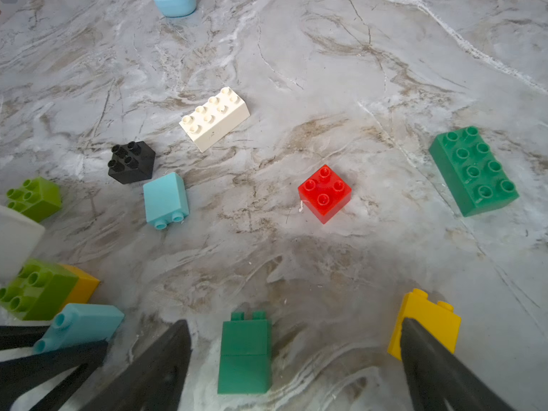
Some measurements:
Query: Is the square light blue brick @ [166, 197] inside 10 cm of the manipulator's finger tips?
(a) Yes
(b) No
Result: b
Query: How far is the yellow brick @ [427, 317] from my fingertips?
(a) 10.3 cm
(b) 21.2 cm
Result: a
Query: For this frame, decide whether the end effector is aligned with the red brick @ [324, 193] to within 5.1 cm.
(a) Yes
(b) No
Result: a
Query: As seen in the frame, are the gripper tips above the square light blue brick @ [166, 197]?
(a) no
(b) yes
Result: a
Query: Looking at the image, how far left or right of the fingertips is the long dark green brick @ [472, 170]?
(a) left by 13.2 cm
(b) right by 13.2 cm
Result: b
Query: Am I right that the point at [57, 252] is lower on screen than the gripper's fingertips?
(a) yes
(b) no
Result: b
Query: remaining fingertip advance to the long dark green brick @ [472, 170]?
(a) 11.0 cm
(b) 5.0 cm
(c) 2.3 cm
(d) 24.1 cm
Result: a
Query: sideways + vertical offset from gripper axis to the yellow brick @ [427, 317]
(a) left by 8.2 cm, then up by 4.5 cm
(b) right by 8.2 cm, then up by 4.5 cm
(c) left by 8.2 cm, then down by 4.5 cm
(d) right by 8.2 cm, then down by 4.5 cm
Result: d
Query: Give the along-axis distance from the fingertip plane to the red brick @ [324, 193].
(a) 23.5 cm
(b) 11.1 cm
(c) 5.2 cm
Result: b
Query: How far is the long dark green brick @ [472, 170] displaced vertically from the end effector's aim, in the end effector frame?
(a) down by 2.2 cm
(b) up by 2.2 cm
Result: b
